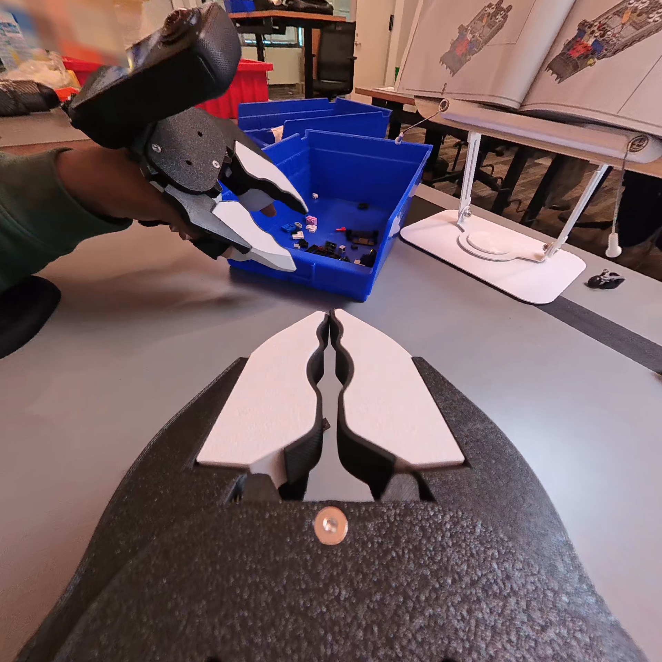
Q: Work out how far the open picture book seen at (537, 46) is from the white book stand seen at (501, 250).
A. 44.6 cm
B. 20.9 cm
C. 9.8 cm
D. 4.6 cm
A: B
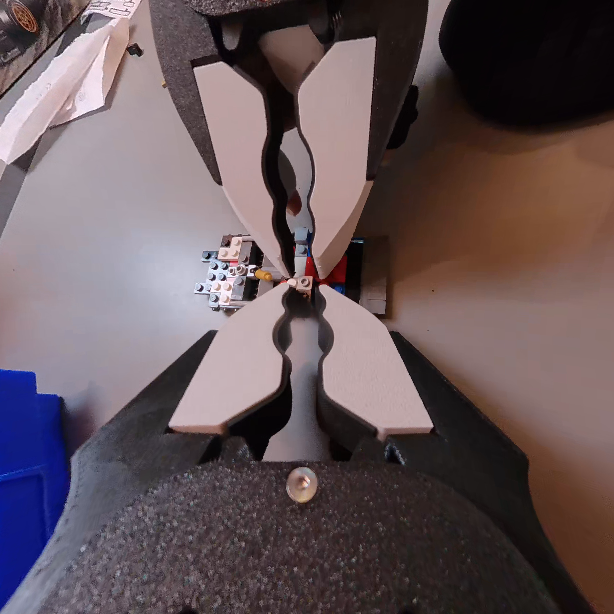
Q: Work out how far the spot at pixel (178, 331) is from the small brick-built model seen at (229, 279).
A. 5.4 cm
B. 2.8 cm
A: A
